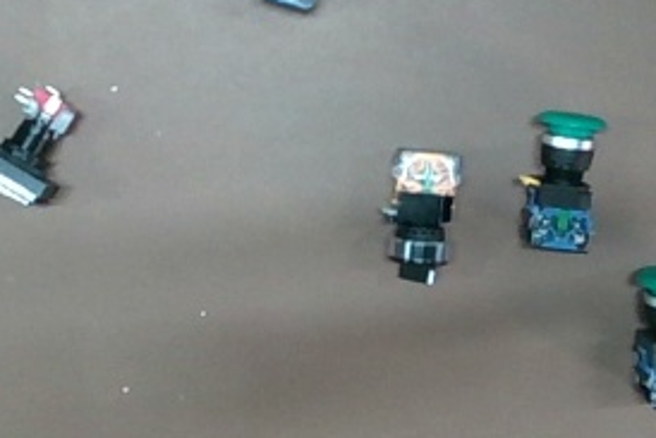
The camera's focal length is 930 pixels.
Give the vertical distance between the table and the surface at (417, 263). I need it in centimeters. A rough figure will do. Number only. 2
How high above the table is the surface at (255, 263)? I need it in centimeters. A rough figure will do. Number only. 0
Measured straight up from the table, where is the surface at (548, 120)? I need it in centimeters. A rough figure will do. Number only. 2
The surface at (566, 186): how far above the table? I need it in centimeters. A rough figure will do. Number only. 2
